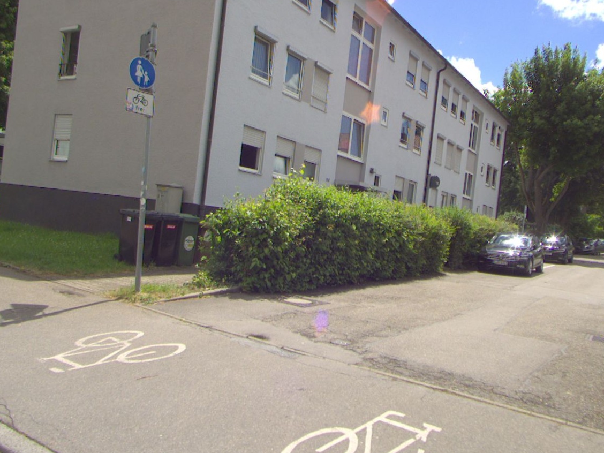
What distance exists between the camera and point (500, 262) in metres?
18.0

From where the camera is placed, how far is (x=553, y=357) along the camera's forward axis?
248 inches

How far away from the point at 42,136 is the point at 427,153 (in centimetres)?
1635

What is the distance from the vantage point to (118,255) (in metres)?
11.0

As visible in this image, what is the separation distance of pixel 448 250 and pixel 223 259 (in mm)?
9203

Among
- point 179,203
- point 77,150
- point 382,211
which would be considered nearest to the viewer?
point 382,211

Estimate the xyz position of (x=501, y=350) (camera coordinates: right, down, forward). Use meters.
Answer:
(2.46, 1.47, 6.39)

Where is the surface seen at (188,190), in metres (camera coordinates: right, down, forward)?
(-2.85, -0.86, 13.45)

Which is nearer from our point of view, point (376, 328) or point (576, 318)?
point (376, 328)

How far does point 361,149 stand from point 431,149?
6.36 metres

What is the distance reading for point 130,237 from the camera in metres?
10.3

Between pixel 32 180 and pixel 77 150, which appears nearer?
pixel 77 150

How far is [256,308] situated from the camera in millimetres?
7637

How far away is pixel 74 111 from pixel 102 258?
26.6 feet

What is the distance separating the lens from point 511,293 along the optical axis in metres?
12.6

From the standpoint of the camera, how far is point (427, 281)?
14065 millimetres

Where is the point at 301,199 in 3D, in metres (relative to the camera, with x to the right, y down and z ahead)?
(0.00, -0.50, 10.40)

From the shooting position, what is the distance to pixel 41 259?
9.17 meters

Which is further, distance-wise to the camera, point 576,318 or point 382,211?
point 382,211

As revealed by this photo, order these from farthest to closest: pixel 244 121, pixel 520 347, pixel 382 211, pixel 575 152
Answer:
pixel 575 152 → pixel 244 121 → pixel 382 211 → pixel 520 347

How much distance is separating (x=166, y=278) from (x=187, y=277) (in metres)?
0.56

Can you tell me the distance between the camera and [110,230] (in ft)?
49.6

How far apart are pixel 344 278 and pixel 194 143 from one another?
5222 millimetres
